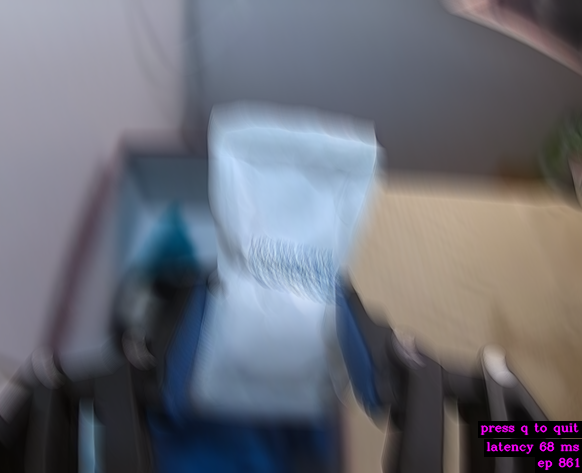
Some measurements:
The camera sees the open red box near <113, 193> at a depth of 23.4cm.
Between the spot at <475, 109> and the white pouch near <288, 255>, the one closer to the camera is the white pouch near <288, 255>.
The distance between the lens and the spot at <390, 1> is 47.8cm.
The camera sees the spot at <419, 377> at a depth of 7.2cm.
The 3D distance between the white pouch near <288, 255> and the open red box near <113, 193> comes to 18.7cm.
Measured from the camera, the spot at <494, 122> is 73.0cm away.
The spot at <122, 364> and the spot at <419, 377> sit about 7.6cm from each other.
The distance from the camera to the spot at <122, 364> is 7.0cm.
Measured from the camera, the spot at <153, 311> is 25.1cm away.
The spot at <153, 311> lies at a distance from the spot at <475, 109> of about 85.3cm.
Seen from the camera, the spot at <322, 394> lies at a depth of 11.2cm.
